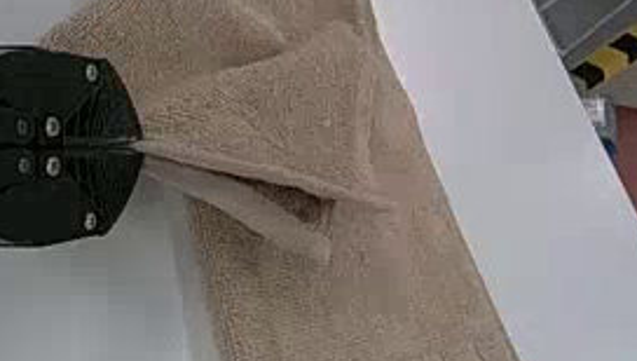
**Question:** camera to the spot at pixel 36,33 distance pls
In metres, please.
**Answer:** about 0.248 metres

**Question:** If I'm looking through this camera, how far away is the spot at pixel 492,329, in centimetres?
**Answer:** about 30.8 centimetres

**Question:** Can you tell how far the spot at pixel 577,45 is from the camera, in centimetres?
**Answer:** about 212.8 centimetres

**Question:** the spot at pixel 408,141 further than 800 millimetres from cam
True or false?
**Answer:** false

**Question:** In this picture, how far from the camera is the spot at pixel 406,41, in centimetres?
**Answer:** about 39.5 centimetres

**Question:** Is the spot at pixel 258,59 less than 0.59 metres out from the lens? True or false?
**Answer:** true

